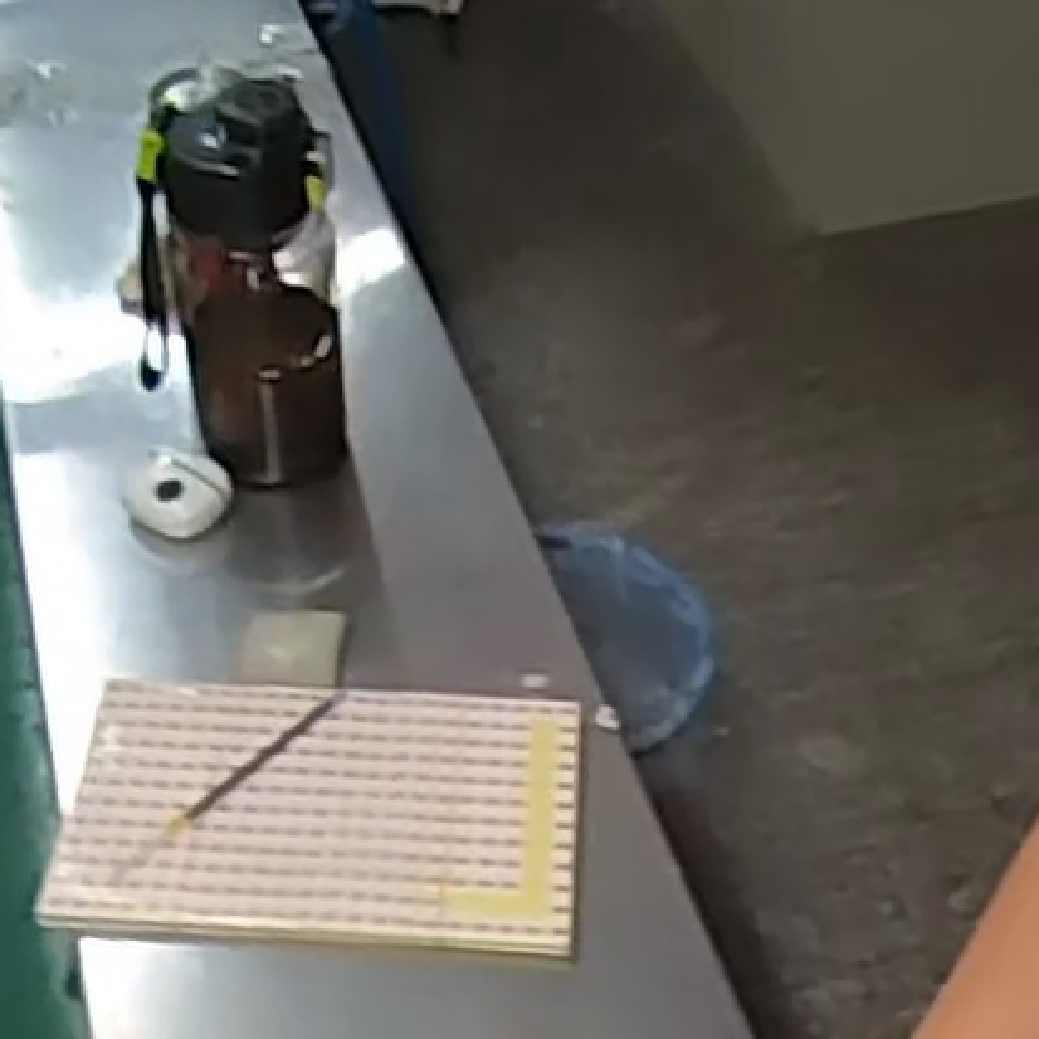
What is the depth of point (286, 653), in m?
0.80
